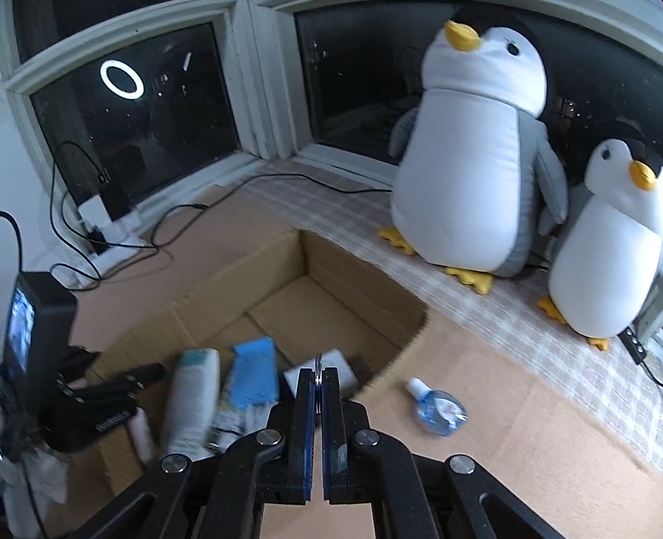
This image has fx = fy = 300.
Input: Could you check which is nearer to the camera, the surface at (511, 267) or the surface at (533, 445)?
[A] the surface at (533, 445)
[B] the surface at (511, 267)
Output: A
Input: Of the surface at (545, 408) and the surface at (104, 327), which lies nearer to the camera?
[A] the surface at (104, 327)
[B] the surface at (545, 408)
Output: B
Input: What's the camera depth reading for the surface at (253, 67)?
[A] 47.4 centimeters
[B] 30.5 centimeters
Output: A
Input: Looking at this photo, what's the depth of the surface at (190, 453)?
[A] 17.1 centimeters
[B] 11.1 centimeters
Output: A
Input: Please report the distance between the lens and the surface at (171, 377).
[A] 25.3 centimeters
[B] 47.0 centimeters
Output: A
